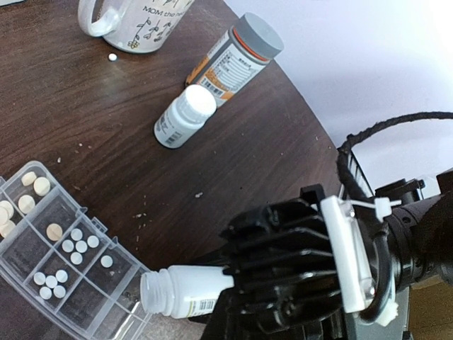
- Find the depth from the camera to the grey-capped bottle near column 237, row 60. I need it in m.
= 0.203
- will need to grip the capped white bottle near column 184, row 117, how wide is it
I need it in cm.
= 3.1
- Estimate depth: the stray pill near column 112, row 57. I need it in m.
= 0.201
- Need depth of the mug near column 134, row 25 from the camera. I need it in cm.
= 18.3
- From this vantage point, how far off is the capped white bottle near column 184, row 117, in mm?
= 179
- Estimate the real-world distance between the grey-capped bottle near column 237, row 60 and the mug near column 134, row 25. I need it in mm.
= 107
